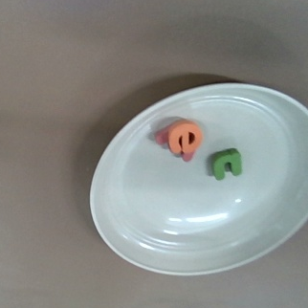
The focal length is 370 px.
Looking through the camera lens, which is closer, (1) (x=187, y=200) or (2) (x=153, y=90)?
(2) (x=153, y=90)

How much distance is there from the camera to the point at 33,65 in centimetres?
26.1

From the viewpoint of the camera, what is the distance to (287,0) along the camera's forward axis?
0.883ft

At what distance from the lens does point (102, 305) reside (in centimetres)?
41.5

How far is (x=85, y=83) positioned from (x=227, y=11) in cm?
10.9

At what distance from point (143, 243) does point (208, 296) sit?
0.426ft

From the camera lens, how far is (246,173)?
0.338 metres

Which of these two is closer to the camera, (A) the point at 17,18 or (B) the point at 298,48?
(A) the point at 17,18

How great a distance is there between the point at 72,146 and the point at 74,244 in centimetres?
11.3

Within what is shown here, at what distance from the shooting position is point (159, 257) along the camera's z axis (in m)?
0.366

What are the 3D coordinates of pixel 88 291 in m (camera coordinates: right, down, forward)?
(-0.073, 0.154, 0.399)

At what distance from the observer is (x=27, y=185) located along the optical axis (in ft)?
1.026

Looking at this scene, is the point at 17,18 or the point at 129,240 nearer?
the point at 17,18

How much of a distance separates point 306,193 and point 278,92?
11.1cm

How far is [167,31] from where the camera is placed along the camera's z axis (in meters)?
0.266

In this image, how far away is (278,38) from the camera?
0.282 meters

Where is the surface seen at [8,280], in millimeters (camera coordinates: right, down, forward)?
(-157, 137, 373)
